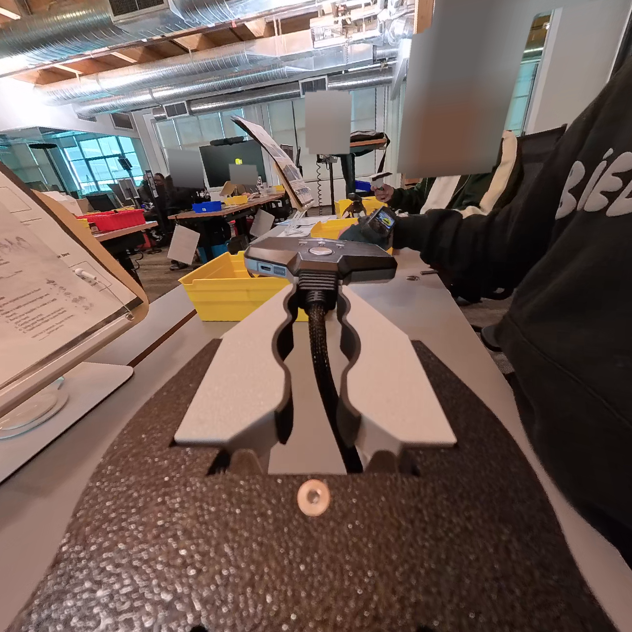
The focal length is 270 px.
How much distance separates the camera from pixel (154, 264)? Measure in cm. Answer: 399.9cm
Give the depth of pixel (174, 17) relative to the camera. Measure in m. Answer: 2.789m
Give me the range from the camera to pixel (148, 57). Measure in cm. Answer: 478.4cm
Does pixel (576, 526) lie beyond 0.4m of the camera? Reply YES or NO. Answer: NO
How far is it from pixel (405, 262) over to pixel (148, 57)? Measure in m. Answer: 6.849m
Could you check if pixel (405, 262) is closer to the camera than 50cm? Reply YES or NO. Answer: NO
